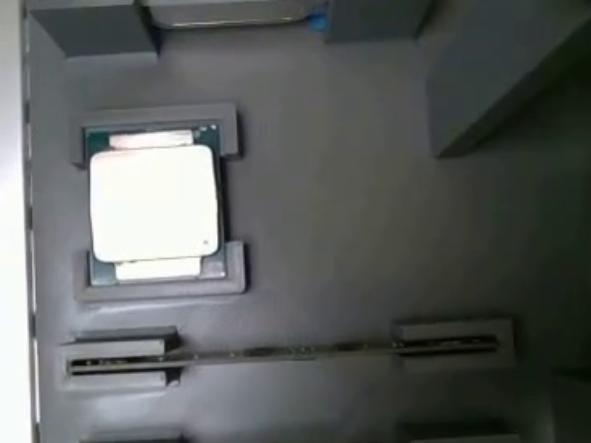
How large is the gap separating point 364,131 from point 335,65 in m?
0.026

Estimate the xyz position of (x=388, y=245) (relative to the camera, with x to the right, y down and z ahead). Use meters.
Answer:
(0.033, 0.009, 0.224)

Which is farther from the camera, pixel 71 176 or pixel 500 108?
pixel 71 176

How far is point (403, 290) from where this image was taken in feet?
0.727

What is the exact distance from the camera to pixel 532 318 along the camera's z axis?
0.221 meters

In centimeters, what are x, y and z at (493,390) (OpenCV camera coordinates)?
(6.9, 5.9, 21.8)

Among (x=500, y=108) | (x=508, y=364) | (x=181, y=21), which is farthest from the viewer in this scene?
(x=181, y=21)

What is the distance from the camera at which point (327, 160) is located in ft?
0.745

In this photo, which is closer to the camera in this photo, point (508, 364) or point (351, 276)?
point (508, 364)

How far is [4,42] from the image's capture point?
0.238 metres

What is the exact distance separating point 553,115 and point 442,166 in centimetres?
4.4

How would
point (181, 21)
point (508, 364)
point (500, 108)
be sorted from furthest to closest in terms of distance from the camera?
point (181, 21)
point (508, 364)
point (500, 108)

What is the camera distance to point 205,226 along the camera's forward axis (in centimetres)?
20.9

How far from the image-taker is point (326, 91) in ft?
0.755

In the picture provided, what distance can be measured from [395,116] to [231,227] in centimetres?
7.1

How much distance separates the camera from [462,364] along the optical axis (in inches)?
7.83

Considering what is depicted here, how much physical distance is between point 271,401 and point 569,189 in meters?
0.129

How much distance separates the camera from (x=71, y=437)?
0.700ft

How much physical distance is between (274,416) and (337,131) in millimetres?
102

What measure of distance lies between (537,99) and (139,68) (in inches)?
5.63

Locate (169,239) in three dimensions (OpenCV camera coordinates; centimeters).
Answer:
(-4.2, 0.6, 20.8)

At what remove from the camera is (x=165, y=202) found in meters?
0.210
